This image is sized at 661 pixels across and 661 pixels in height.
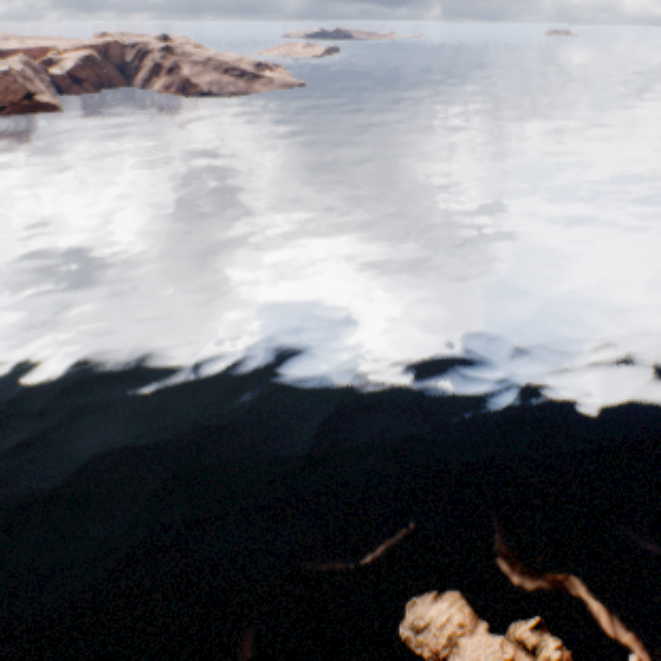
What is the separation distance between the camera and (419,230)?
5857 cm

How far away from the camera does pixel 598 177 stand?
7293 centimetres

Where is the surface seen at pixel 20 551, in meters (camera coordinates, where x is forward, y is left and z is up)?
(28.40, 11.31, -7.86)

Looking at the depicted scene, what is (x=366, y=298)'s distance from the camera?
153ft

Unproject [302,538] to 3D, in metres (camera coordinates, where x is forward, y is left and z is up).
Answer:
(28.01, 0.89, -7.70)

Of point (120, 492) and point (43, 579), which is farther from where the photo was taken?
point (120, 492)

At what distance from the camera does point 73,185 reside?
243ft

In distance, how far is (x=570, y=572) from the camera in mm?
25717

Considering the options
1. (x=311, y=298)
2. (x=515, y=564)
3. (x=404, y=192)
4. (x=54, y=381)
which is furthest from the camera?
(x=404, y=192)

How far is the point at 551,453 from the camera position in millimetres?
31428

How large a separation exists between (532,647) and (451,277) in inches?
1192

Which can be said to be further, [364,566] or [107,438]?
[107,438]

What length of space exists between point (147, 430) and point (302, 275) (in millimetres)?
19323

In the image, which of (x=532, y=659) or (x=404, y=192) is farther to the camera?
(x=404, y=192)

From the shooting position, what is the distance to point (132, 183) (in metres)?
74.4

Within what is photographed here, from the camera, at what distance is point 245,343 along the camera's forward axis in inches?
1645

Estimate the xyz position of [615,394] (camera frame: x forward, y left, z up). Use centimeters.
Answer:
(3526, -1490, -325)

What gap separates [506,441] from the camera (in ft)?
106

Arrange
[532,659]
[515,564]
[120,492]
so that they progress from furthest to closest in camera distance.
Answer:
1. [120,492]
2. [515,564]
3. [532,659]

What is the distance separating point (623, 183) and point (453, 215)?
2292 centimetres

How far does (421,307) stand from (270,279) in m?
11.6

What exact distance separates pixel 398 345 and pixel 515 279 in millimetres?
13037

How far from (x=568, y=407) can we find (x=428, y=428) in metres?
7.37
